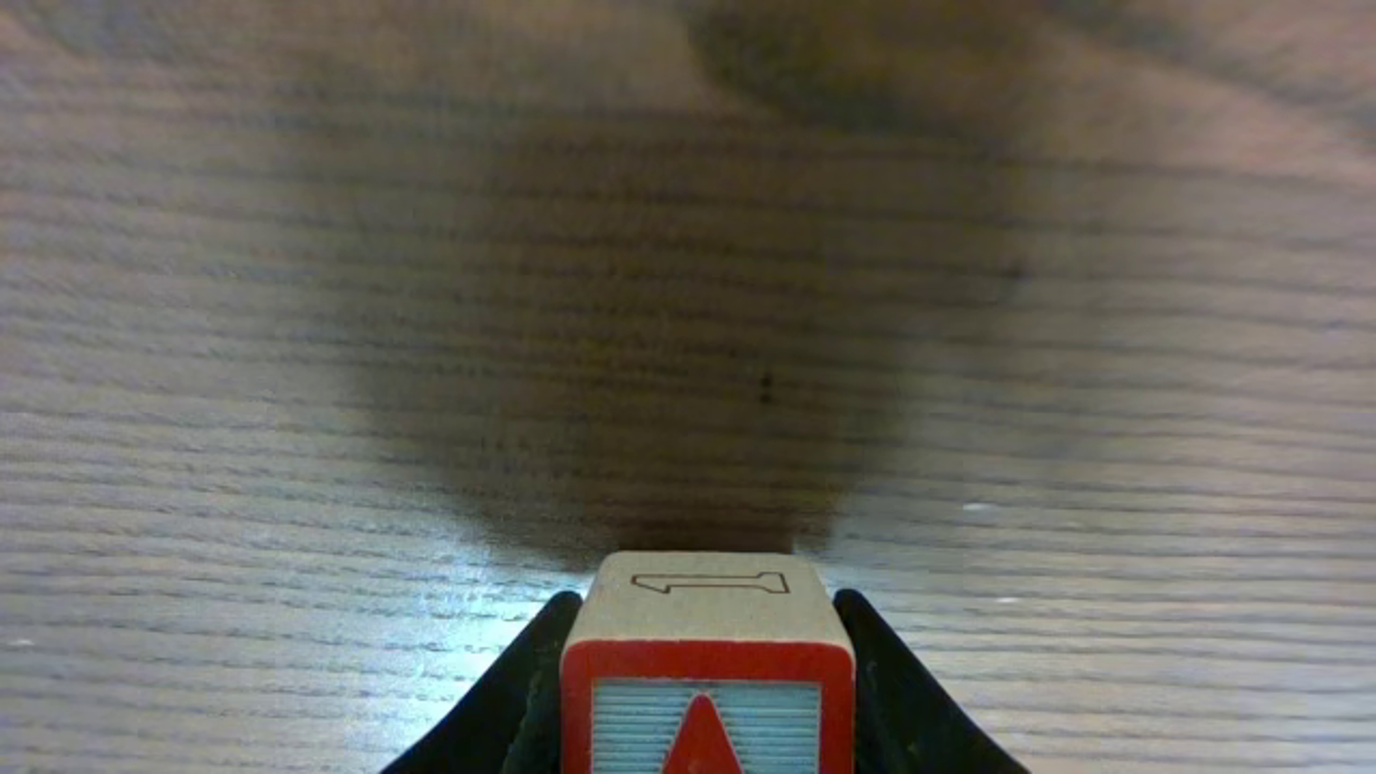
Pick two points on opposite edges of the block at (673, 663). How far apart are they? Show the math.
Physical span ≈ 3.0 cm
Opposite edges: (562, 663), (852, 663)
Span in the image = 852 - 562 = 290 px
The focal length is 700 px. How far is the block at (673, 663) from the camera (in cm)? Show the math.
Depth = focal length * physical span / span in the image = 700 * 3.0 / 290 = 7.2 cm
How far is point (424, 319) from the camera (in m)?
0.10
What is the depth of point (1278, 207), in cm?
9.8
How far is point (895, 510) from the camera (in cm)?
10.6
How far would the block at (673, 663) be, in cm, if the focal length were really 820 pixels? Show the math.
Depth = focal length * physical span / span in the image = 820 * 3.0 / 290 = 8.5 cm
